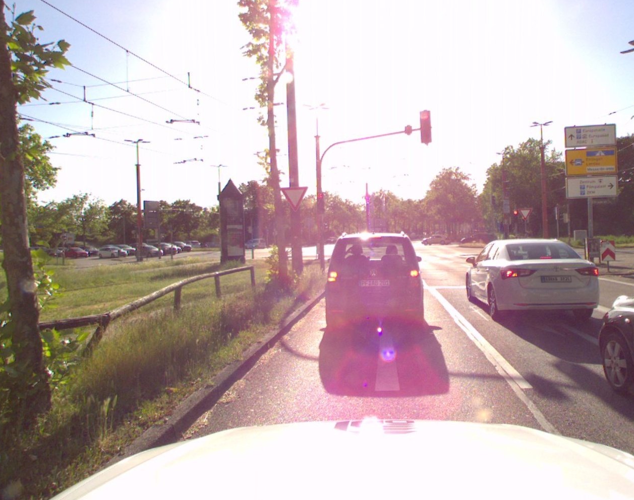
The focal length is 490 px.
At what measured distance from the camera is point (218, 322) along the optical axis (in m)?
7.64

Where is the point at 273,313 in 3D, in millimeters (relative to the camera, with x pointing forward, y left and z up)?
(9123, 758, -1150)

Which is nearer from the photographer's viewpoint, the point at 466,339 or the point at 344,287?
the point at 466,339

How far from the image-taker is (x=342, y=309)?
26.6 ft

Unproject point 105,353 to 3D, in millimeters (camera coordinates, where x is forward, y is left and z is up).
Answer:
(5591, 2246, -1096)

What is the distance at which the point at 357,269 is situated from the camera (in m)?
8.20

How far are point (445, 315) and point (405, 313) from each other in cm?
136

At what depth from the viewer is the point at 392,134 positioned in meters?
17.2

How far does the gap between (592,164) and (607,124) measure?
188 centimetres

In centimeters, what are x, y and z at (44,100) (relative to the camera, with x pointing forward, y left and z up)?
(417, 217, 119)

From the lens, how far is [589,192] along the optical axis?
820 inches

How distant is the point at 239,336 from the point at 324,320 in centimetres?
232

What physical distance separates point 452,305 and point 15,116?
8681 mm

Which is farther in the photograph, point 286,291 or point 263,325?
point 286,291

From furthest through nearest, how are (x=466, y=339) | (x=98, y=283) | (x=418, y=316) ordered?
(x=98, y=283), (x=418, y=316), (x=466, y=339)

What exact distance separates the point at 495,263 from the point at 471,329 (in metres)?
1.52

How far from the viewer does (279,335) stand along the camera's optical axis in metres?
7.51

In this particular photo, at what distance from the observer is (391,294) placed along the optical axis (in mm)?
7996

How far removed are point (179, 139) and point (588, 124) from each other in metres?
18.8

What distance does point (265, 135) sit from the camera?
42.0 feet

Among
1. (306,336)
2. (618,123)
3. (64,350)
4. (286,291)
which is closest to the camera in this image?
(64,350)

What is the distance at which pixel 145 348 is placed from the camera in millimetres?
5590

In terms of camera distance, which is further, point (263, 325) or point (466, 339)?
point (263, 325)
